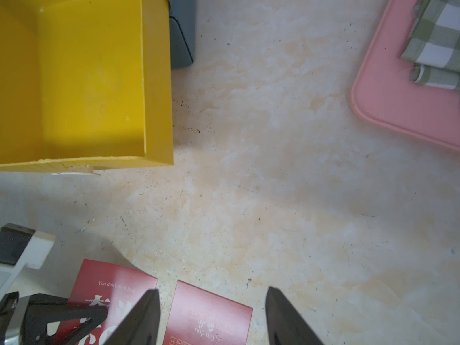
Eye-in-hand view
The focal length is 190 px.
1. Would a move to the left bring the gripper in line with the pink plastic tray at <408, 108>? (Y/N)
N
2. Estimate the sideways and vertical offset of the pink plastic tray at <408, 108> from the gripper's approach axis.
Right: 0.213 m, up: 0.061 m
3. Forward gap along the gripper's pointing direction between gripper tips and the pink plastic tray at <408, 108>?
About 0.165 m
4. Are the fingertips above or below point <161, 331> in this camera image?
Above
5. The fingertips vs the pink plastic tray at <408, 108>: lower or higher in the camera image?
Lower
